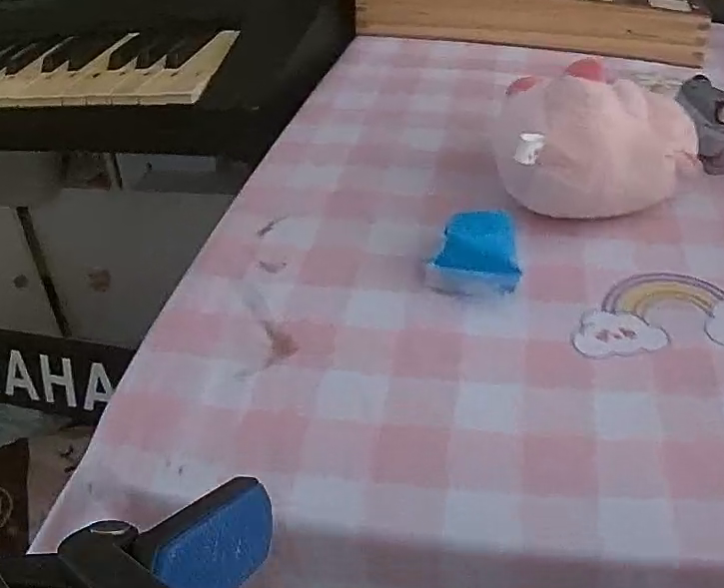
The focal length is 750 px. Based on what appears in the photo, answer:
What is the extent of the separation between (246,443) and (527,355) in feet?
0.382

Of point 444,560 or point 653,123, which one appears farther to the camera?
point 653,123

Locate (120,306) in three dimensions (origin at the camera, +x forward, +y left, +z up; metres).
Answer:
(1.180, 0.397, -0.020)

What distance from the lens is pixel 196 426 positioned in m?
0.278

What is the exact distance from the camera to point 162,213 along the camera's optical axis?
1.042 m

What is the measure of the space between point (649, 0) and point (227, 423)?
18.38 inches

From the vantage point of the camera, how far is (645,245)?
34.9 centimetres

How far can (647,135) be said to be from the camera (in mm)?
334

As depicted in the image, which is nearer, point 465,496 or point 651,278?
point 465,496

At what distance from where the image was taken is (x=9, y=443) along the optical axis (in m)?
1.078

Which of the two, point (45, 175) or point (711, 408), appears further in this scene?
point (45, 175)

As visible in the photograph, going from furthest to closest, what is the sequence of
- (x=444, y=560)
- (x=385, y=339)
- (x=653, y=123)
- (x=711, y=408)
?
(x=653, y=123) → (x=385, y=339) → (x=711, y=408) → (x=444, y=560)

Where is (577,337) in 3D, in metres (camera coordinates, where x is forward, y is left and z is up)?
(0.302, -0.089, -0.018)

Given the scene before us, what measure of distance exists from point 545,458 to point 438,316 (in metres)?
0.085

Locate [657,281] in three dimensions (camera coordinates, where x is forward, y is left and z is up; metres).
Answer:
(0.328, -0.136, 0.006)

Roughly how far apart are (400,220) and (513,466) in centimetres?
16.0

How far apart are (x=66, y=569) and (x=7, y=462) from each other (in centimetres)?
110.4

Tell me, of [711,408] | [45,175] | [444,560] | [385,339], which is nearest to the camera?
[444,560]

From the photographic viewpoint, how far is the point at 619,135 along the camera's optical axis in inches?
12.65

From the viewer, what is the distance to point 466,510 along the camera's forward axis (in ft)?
0.790

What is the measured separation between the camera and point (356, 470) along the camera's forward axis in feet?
0.845

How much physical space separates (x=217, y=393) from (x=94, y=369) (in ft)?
2.129

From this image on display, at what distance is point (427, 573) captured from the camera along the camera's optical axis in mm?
242
